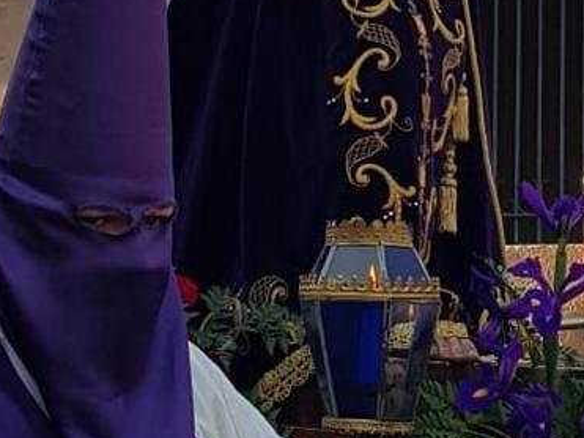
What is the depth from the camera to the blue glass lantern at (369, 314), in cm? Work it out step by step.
Edge pixels: (371, 225), (373, 434)
True size across the line of sight ≈ 32.0 cm
Apparent size = √((373 - 371)² + (434 - 225)²) = 209 px
Focal length ≈ 2370 px
Distance from the camera = focal length · true size / apparent size = 2370 · 32.0 / 209 = 362.9 cm
